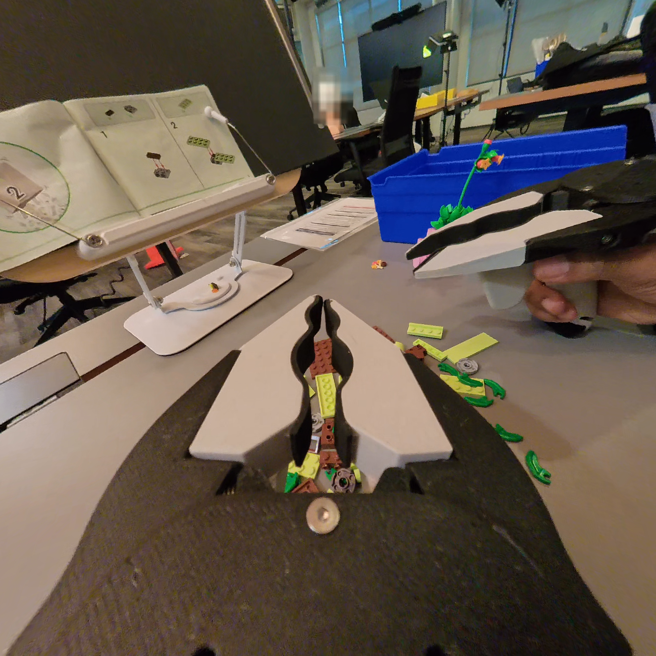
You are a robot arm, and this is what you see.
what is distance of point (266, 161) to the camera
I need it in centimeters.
34.0 centimeters.
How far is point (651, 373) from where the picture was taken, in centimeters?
19.9 centimeters.
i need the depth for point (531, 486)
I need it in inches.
2.3 inches.
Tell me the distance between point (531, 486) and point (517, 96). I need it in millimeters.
1739 millimeters.
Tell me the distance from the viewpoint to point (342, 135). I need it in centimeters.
232.8 centimeters.
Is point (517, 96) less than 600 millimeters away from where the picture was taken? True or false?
False.
